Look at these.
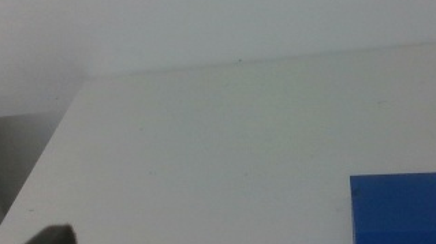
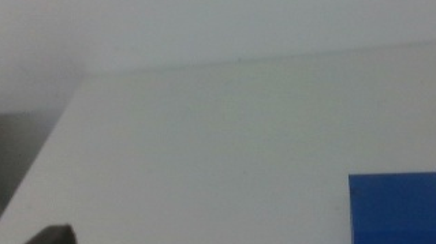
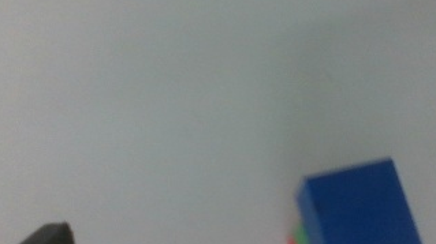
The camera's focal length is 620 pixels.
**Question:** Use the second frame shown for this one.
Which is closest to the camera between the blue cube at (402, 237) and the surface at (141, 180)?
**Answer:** Pretty sure it's the blue cube at (402, 237).

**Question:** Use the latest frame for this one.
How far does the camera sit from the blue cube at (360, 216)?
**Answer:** Approximately 32.5 cm.

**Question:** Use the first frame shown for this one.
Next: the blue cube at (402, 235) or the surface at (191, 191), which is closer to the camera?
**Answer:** The blue cube at (402, 235).

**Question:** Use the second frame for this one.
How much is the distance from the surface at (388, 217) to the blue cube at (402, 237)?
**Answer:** The distance is about 1.3 cm.

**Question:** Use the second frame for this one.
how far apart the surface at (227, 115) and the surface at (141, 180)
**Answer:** Estimated: 11.2 cm.

